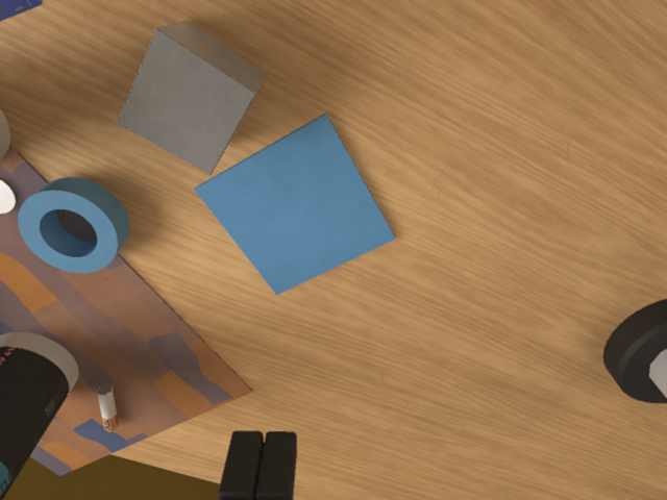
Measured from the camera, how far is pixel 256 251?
28.6 centimetres

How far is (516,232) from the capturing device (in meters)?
0.286

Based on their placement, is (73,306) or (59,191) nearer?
(59,191)

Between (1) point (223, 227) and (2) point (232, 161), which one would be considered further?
(1) point (223, 227)

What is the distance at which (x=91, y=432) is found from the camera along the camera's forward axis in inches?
14.90

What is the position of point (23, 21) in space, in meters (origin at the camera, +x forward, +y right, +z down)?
(0.220, -0.153, -0.113)

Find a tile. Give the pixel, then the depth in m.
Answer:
(297, 206), 0.270 m

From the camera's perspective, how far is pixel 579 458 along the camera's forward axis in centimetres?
41.1

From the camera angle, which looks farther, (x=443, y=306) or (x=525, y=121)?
(x=443, y=306)

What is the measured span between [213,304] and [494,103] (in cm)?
22.0

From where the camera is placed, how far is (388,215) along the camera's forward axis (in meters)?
0.278

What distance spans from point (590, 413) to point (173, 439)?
14.11 inches

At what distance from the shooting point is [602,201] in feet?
0.903

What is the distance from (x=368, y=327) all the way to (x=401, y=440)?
0.442ft

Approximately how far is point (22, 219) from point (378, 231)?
8.16 inches

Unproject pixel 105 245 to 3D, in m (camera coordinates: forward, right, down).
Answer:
(0.262, -0.134, -0.003)

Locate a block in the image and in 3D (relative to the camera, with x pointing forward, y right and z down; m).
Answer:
[191,95], at (0.195, -0.062, -0.068)

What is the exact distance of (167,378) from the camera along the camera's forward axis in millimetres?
347

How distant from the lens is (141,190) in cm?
26.7

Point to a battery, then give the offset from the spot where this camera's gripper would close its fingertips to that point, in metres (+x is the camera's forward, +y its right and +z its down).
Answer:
[107, 407], offset (0.224, -0.158, 0.070)
